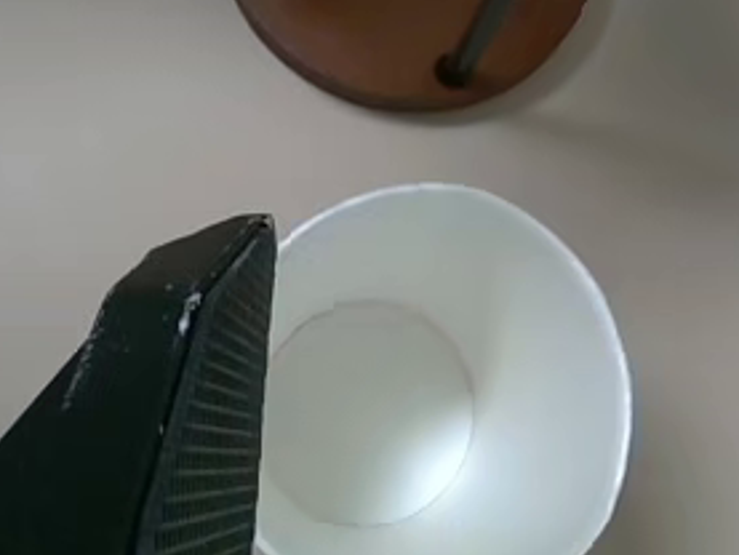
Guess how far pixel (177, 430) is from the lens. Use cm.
7 centimeters
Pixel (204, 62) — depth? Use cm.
27 centimeters
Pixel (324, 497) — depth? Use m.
0.26 meters
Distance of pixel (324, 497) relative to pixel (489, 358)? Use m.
0.05 meters
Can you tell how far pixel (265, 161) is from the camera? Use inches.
11 inches
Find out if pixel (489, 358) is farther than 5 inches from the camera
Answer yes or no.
yes
